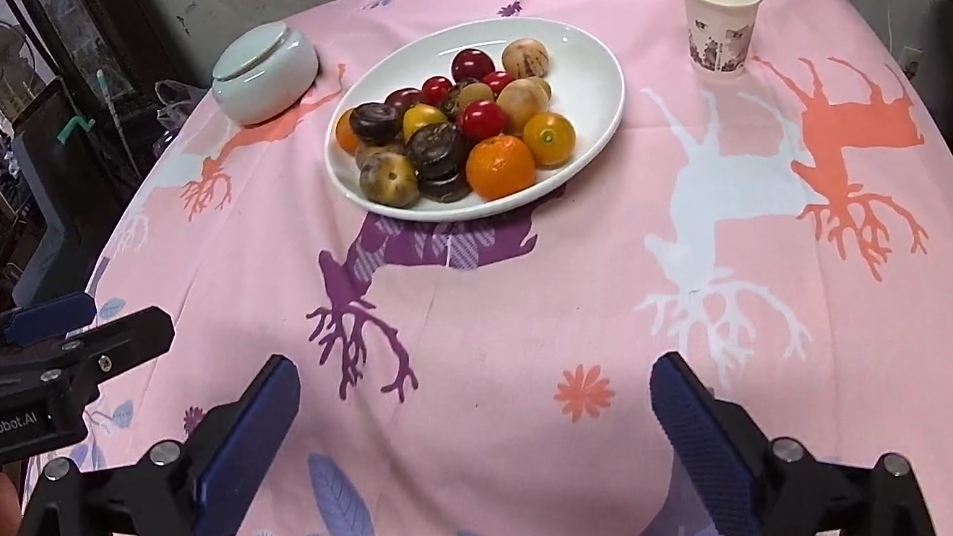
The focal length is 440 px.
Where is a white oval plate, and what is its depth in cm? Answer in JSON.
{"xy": [585, 77], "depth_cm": 36.4}
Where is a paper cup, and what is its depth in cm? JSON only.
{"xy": [726, 28], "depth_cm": 28.8}
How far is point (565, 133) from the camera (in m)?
0.30
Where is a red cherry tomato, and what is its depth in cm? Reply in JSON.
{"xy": [481, 120], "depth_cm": 30.1}
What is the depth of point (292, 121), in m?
0.46
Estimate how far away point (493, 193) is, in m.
0.29
